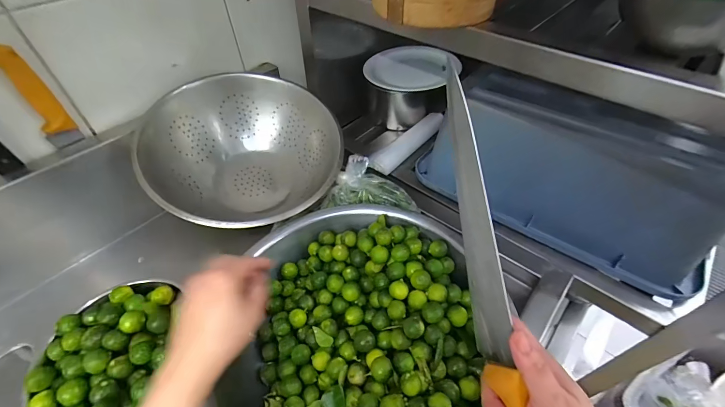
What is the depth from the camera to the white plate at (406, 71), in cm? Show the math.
Edge pixels: (362, 68), (461, 68)
True span parallel to the image plane ≈ 24.5 cm
Apparent span = 461 - 362 = 99 px
Focal length ≈ 330 px
Depth = focal length · true span / apparent span = 330 · 24.5 / 99 = 81.7 cm
